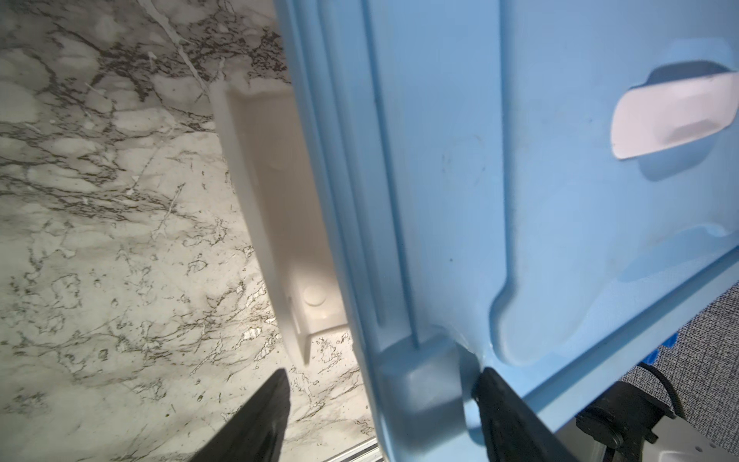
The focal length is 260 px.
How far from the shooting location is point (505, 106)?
0.232 feet

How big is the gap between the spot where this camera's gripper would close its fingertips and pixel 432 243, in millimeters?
56

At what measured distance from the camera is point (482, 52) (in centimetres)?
6.5

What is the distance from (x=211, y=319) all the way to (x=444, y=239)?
232 millimetres

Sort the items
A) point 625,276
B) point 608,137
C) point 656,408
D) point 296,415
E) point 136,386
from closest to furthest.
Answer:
point 608,137 < point 625,276 < point 136,386 < point 296,415 < point 656,408

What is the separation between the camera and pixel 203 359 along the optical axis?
22.8 cm

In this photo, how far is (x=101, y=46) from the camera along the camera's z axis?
6.31 inches

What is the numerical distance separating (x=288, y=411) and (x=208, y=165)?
18.0cm

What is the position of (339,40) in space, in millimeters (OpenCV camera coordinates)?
(-8, -37, 52)

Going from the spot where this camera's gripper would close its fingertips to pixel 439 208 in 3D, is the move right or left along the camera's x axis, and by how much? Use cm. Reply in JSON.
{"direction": "right", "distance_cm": 1.7}

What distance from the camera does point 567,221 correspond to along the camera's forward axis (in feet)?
0.298

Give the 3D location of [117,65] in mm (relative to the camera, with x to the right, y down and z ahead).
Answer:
(-168, -103, 165)

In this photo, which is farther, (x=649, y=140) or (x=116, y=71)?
(x=116, y=71)

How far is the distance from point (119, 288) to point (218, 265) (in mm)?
65

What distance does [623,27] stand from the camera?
82 mm

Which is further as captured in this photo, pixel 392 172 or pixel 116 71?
pixel 116 71

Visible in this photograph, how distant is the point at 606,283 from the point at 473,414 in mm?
77

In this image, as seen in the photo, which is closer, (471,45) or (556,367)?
(471,45)

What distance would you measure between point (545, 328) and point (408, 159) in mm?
86

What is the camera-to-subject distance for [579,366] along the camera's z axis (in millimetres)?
114

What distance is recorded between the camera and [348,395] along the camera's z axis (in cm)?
30.4

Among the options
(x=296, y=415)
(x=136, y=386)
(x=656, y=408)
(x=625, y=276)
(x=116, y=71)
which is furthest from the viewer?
(x=656, y=408)

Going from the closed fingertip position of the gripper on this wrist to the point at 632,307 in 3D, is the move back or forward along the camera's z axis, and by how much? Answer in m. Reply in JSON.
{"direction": "forward", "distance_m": 0.028}

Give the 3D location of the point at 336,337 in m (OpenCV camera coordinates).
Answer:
(-0.047, 0.101, 0.279)

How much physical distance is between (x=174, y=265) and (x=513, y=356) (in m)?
0.238

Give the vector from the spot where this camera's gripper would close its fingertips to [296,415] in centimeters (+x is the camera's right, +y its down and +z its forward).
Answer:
(-9.1, 13.1, 18.8)

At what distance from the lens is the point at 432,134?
65 mm
